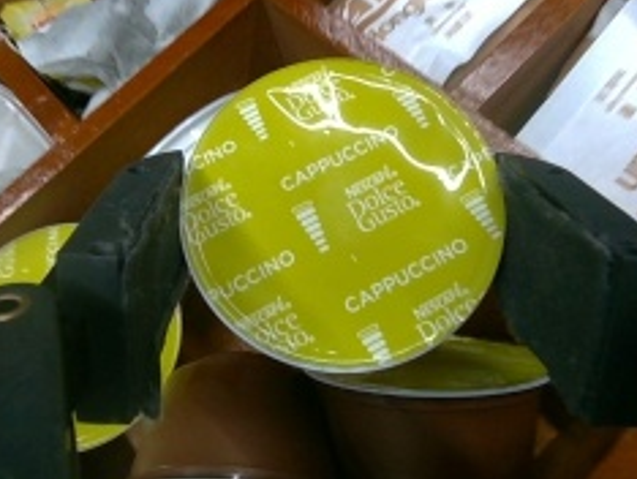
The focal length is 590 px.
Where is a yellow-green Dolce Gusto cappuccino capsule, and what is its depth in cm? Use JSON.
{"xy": [344, 216], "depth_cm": 8.2}
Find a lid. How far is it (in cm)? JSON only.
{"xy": [23, 257], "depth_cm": 14.5}
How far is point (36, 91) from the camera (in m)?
0.156
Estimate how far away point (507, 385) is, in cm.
10.3
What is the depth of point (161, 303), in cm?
7.8
